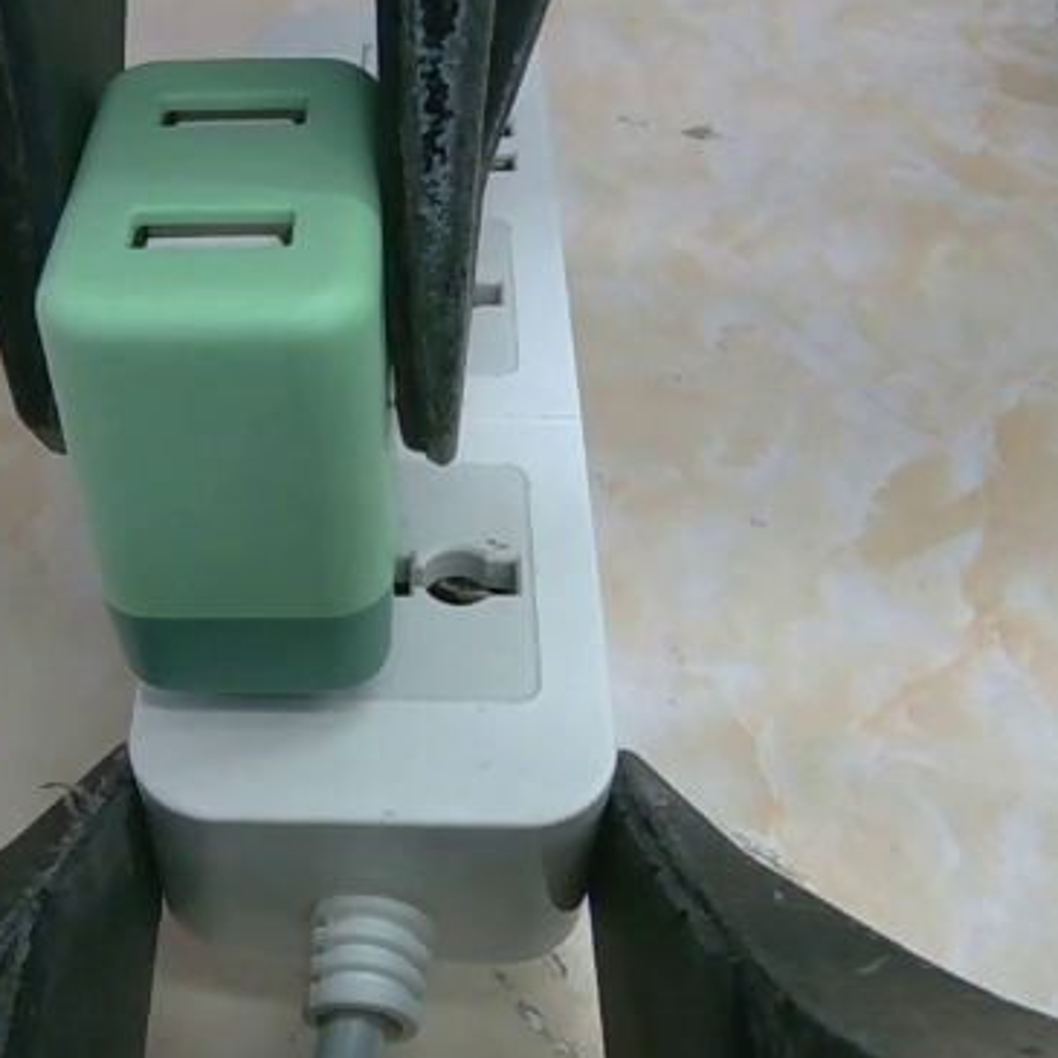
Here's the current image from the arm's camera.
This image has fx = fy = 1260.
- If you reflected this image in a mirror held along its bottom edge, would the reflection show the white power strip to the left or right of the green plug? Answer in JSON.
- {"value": "right"}
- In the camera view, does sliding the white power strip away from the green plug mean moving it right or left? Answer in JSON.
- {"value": "right"}
